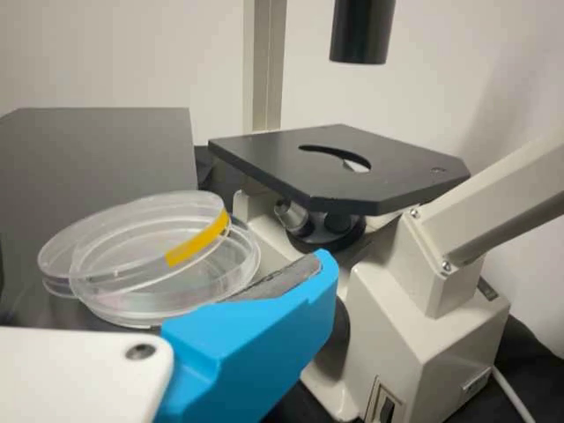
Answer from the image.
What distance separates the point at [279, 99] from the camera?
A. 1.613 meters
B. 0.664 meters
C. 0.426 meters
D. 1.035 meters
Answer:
C
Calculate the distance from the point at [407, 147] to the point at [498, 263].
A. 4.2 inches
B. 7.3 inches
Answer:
B
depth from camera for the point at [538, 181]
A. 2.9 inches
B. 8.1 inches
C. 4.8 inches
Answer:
B
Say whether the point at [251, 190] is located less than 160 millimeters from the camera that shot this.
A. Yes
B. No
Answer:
B
